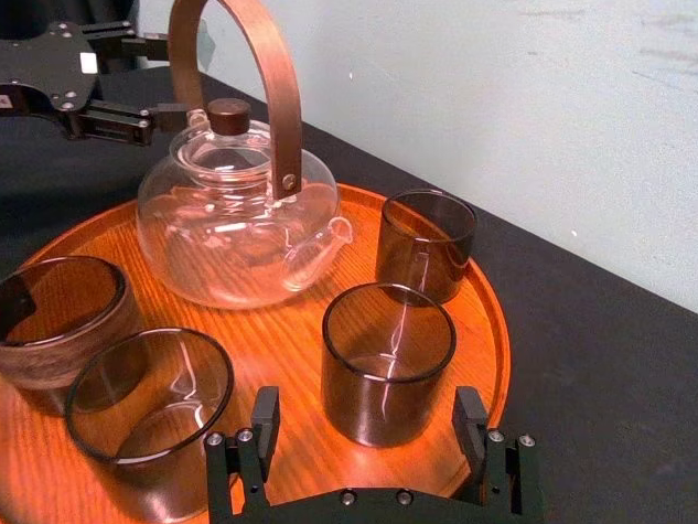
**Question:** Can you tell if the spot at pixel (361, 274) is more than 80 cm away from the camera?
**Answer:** No.

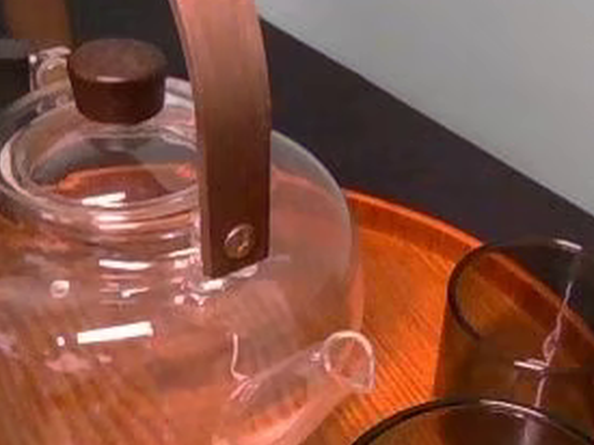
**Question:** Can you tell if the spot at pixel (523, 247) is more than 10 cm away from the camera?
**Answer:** Yes.

